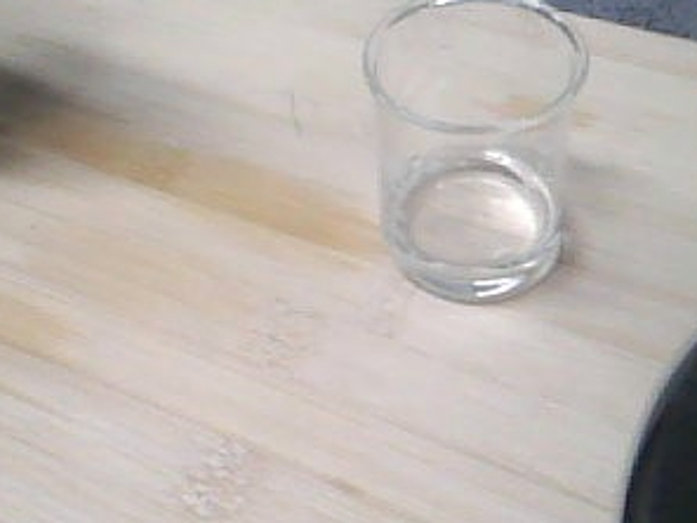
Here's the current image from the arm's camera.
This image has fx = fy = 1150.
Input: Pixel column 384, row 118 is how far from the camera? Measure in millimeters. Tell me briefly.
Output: Pixel column 384, row 118 lies at roughly 249 mm from the camera.
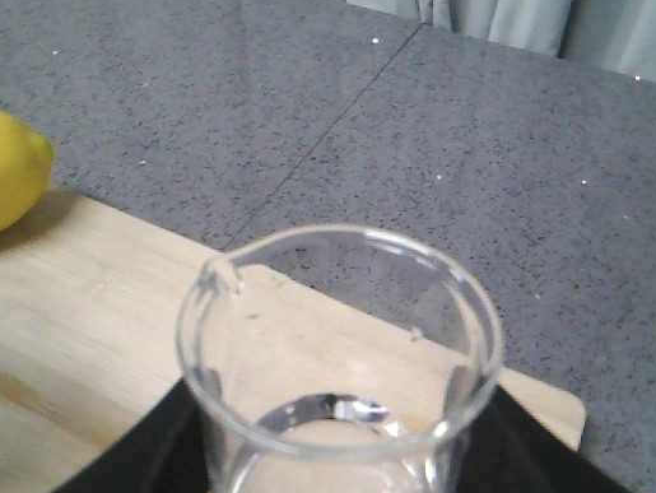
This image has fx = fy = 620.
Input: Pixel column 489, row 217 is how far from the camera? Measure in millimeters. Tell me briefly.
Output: Pixel column 489, row 217 lies at roughly 389 mm from the camera.
